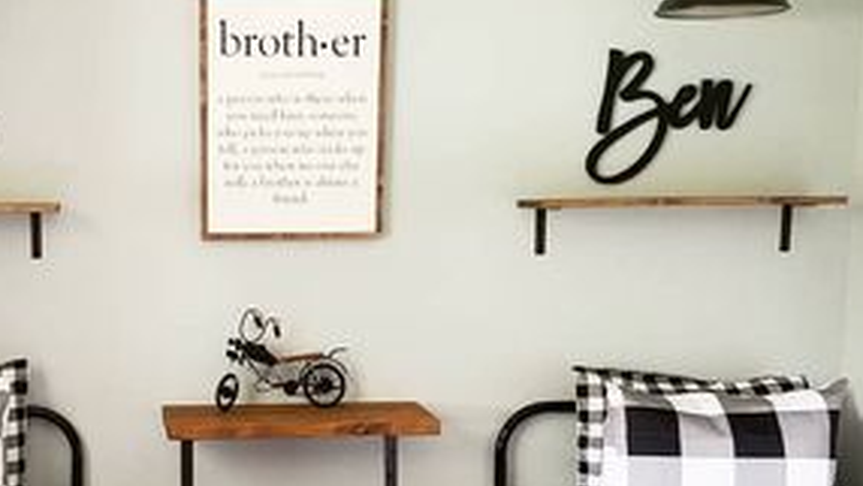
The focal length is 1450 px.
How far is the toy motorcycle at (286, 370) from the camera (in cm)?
349.6
